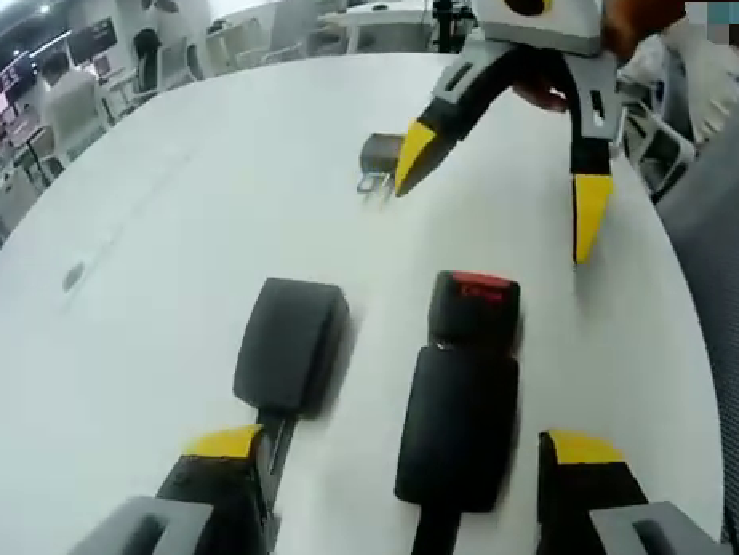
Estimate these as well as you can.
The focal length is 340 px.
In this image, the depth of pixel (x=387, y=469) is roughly 0.15m.
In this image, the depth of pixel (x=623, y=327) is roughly 0.18m.
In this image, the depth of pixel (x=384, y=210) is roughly 0.28m.
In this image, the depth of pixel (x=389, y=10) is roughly 1.53m.
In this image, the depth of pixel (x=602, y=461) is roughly 0.07m.
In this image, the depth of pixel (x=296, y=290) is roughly 0.19m.
